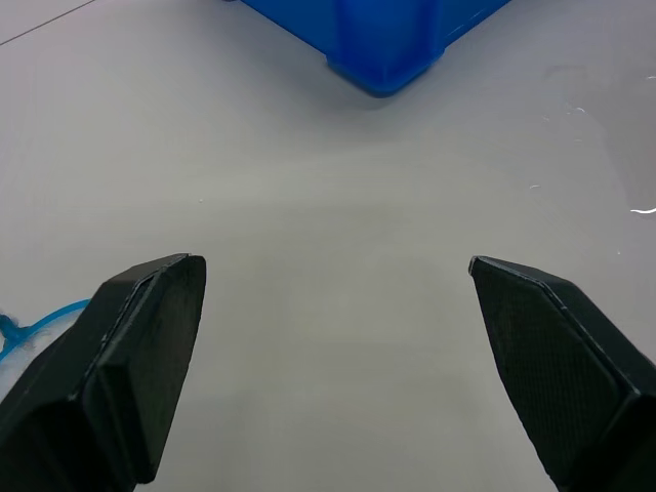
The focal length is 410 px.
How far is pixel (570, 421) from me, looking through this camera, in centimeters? 6.4 cm
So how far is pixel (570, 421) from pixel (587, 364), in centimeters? 1.1 cm
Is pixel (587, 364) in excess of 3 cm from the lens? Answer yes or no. yes
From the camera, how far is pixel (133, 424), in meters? 0.062 m
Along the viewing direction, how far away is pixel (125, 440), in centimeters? 6.1 cm
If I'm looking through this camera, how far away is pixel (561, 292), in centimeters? 7.0 cm
